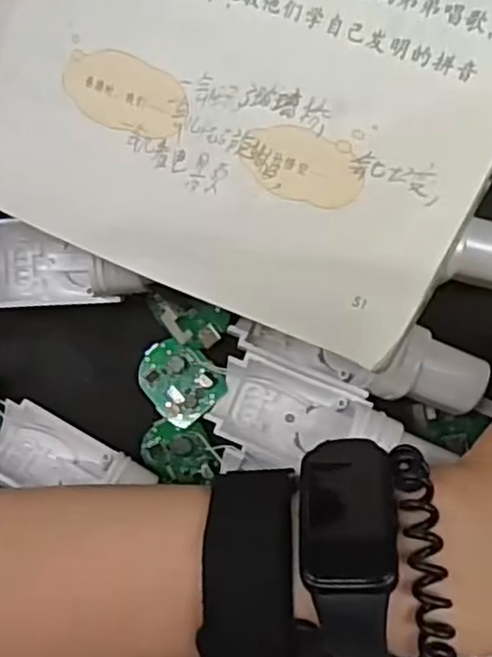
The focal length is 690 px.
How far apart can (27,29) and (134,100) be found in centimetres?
4.5

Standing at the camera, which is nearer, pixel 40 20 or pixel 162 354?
pixel 40 20

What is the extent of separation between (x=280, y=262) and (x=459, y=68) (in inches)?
2.60

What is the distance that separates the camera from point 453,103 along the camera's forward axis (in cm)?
18.6

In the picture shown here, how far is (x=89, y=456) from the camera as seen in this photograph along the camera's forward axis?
10.92 inches

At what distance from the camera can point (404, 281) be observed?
0.664ft

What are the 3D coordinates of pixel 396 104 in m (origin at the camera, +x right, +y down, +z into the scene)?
(0.038, -0.057, 0.188)

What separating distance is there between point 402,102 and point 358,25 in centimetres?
2.2

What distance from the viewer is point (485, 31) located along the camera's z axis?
18.0 cm

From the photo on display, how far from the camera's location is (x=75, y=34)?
0.211 meters

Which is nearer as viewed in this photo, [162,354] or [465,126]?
[465,126]

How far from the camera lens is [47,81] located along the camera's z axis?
0.702 feet

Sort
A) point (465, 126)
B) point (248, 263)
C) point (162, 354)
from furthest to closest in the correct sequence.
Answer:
point (162, 354)
point (248, 263)
point (465, 126)

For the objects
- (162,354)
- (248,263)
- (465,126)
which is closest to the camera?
(465,126)

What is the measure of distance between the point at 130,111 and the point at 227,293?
0.060m

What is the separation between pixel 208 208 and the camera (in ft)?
0.676

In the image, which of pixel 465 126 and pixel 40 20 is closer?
pixel 465 126

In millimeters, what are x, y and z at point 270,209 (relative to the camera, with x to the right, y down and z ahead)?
(6, -33, 202)

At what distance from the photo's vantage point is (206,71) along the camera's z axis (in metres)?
0.196

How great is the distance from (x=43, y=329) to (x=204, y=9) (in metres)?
0.145

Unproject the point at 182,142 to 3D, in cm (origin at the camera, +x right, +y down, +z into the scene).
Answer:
(-1.9, -5.3, 20.2)

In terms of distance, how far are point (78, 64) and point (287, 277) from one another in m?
0.090

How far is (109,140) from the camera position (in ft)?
0.685
